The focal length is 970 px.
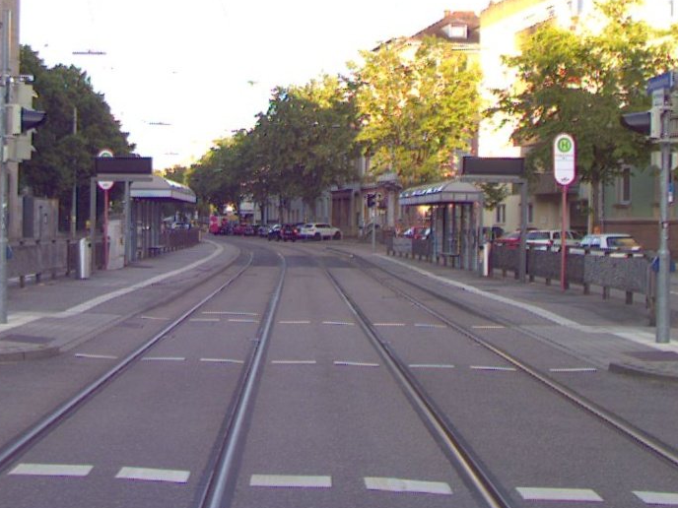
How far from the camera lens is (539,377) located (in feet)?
33.1

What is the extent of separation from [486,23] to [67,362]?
5991 centimetres

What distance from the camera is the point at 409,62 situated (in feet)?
223

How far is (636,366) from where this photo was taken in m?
10.7

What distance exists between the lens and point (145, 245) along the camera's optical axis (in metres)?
38.3

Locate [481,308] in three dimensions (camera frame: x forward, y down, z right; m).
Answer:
(17.49, 0.90, 2.41)

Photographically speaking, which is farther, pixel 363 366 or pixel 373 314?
pixel 373 314

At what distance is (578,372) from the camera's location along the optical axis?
1054 centimetres

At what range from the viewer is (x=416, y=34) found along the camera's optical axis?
258 feet

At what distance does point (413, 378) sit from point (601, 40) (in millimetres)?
39086

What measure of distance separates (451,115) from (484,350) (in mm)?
54655

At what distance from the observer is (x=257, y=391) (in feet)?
28.5

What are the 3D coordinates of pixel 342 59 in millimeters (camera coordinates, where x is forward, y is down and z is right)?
(67335, -12952, 94)

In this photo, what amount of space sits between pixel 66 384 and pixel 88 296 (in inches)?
349

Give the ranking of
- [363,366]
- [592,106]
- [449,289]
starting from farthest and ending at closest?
1. [592,106]
2. [449,289]
3. [363,366]

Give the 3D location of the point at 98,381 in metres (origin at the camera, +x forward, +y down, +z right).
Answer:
(8.89, 1.15, -2.26)

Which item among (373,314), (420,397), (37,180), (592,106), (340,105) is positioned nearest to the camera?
(420,397)

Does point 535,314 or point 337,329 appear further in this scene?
point 535,314

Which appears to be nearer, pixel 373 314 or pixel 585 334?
pixel 585 334

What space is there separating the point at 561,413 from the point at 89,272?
17736 millimetres

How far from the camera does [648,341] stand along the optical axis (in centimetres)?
1310

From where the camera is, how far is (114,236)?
30.0 metres

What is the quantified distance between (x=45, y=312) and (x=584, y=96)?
118 ft
